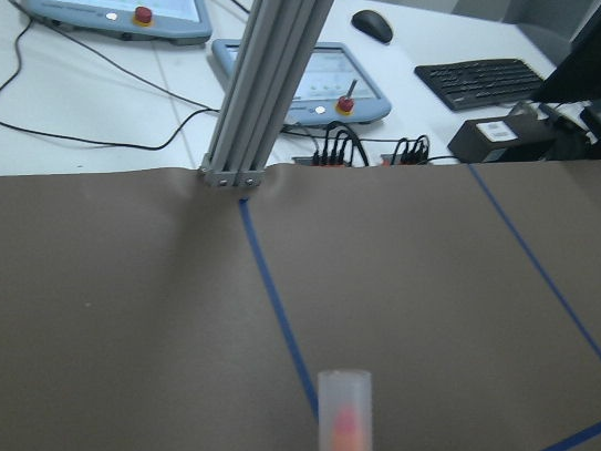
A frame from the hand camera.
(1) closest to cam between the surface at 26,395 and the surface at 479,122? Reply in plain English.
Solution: Comparing the surface at 26,395 and the surface at 479,122, the smaller distance from the camera belongs to the surface at 26,395.
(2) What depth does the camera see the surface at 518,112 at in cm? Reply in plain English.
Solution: The z-distance from the camera to the surface at 518,112 is 110.2 cm.
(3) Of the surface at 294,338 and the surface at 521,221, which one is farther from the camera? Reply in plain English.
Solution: Between the surface at 521,221 and the surface at 294,338, the object deeper in the scene is the surface at 521,221.
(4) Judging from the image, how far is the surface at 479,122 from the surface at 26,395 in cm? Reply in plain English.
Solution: Taking depth into account, the surface at 479,122 and the surface at 26,395 are 87.3 cm apart.
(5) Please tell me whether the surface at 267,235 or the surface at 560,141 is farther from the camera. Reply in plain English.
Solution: Of the surface at 267,235 and the surface at 560,141, the more distant from the viewpoint is the surface at 560,141.
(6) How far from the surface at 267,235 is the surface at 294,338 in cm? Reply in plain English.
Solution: Straight-line distance, the surface at 294,338 to the surface at 267,235: 12.5 cm.
